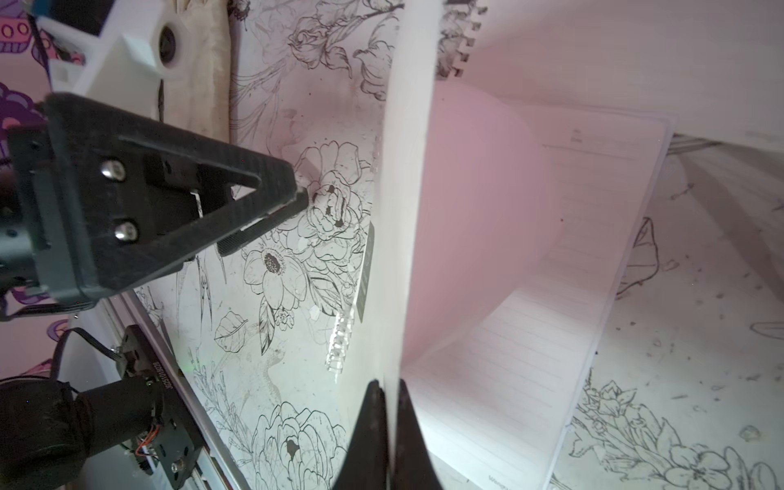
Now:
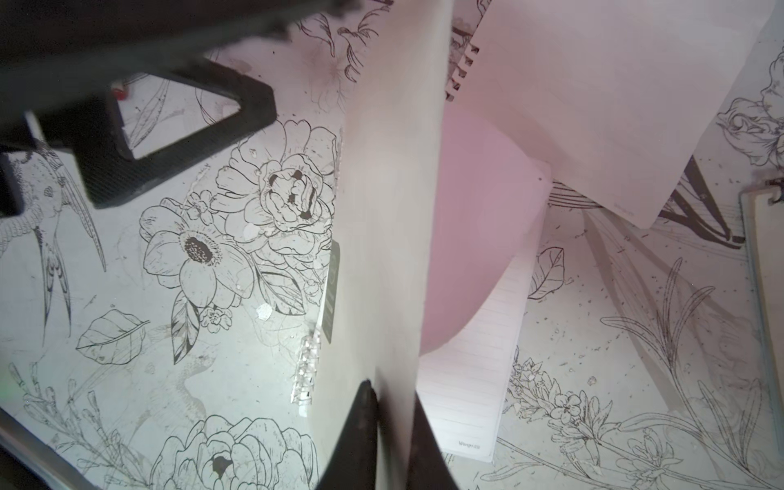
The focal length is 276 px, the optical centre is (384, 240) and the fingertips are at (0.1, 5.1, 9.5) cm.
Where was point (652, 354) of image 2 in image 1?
out of view
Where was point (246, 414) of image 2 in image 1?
[306, 405]
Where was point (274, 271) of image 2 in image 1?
[319, 276]
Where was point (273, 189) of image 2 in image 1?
[315, 205]
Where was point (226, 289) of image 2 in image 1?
[289, 293]
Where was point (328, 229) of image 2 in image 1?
[357, 234]
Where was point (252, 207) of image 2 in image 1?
[302, 223]
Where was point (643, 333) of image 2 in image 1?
out of view
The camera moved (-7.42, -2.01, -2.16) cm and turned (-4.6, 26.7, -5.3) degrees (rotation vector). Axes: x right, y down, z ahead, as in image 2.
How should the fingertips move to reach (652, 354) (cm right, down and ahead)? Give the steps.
In image 1: out of view, so can't triangulate
Depth ≈ 20.3 cm
Right of the camera ≈ 19.8 cm
Down from the camera ≈ 7.9 cm
Offset = (right, down, depth) - fingertips = (19.8, 7.9, 20.3) - (0.1, 5.1, 9.5) = (19.7, 2.8, 10.8) cm
If I closed now, would that point be between the fingertips? no
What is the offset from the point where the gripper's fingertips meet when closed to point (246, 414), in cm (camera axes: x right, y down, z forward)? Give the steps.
In image 1: (306, 405)
Lens distortion: small
With the camera's turn undone = (306, 405) rotated by (4.6, -26.7, 5.3) degrees = (121, 405)
Disparity in x = 121 - 246 = -125 px
Pixels from centre = 121 - 384 = -263 px
Depth = (focal length · move right - pixels from centre · move ahead) / disparity = (276 · (-7.42) - (-263) · (-2.16)) / (-125) = (-2047.92 - 568.08) / (-125) = -2616 / (-125) = 20.9 cm
Right of the camera ≈ -10.5 cm
Down from the camera ≈ 12.3 cm
Offset = (right, down, depth) - fingertips = (-10.5, 12.3, 20.9) - (0.1, 5.1, 9.5) = (-10.6, 7.2, 11.4) cm
If I closed now, would that point be between the fingertips? no
